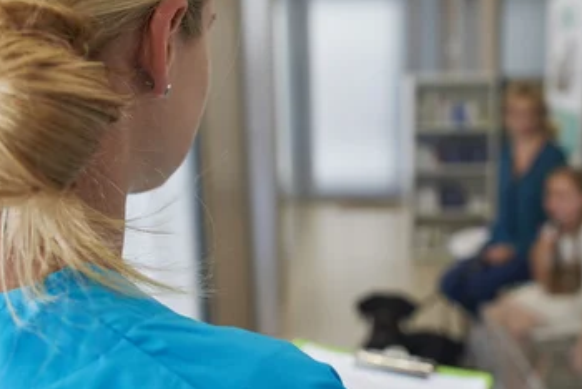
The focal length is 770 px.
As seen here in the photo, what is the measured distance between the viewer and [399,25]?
8.10 m

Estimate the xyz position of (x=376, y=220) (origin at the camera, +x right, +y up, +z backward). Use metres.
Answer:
(0.83, -0.25, -7.37)

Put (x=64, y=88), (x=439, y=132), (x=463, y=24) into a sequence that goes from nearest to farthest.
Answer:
1. (x=64, y=88)
2. (x=439, y=132)
3. (x=463, y=24)

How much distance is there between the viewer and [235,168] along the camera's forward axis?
94.8 inches

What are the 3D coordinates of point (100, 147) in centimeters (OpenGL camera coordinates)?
(-14, 3, -57)

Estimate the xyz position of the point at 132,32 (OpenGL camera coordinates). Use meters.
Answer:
(-0.12, 0.12, -0.57)

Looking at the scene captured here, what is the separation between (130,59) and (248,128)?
7.15 feet

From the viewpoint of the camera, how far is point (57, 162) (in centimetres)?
51

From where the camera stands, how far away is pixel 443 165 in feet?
18.4

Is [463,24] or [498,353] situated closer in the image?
[498,353]

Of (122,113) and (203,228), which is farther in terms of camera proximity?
(203,228)

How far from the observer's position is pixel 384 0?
8079 millimetres

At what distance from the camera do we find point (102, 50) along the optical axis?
557 mm

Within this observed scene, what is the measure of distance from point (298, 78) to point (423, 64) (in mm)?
1325

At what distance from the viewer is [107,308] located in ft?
1.71

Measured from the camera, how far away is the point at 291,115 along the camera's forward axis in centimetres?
794

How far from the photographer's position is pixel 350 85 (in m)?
8.27

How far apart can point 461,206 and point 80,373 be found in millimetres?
5407

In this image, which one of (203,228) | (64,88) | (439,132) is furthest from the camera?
(439,132)

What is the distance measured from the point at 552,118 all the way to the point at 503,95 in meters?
0.42

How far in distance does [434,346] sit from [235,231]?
74 centimetres

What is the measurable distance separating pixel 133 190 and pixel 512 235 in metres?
3.00
